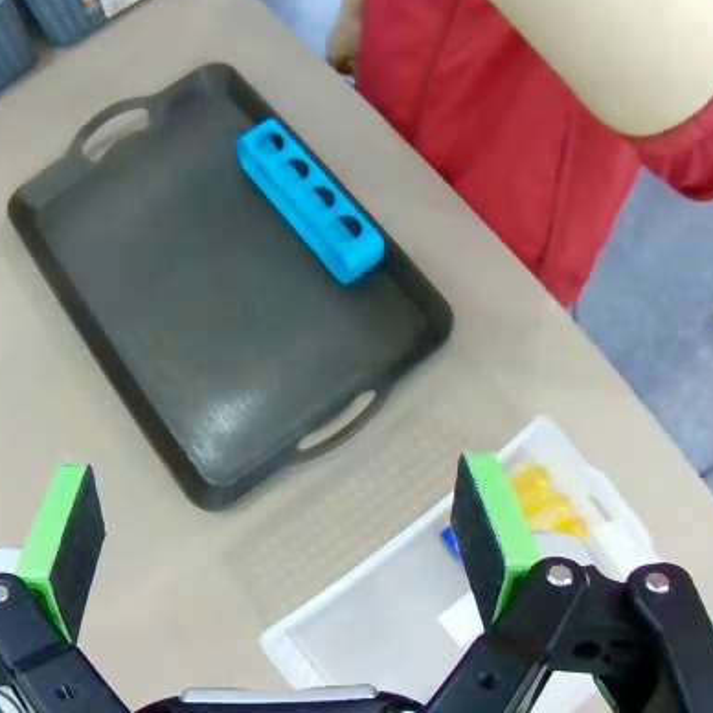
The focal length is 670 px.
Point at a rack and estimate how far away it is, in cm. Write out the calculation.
Pixel: (309, 201)
Edges: (250, 129), (370, 269)
Apparent size = √((370 - 250)² + (269 - 129)²) = 184 px
Actual size ≈ 17.7 cm
Depth = focal length · actual size / apparent size = 670 · 17.7 / 184 = 64.5 cm
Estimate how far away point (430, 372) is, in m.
0.59
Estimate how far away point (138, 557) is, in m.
0.56
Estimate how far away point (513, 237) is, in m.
0.65
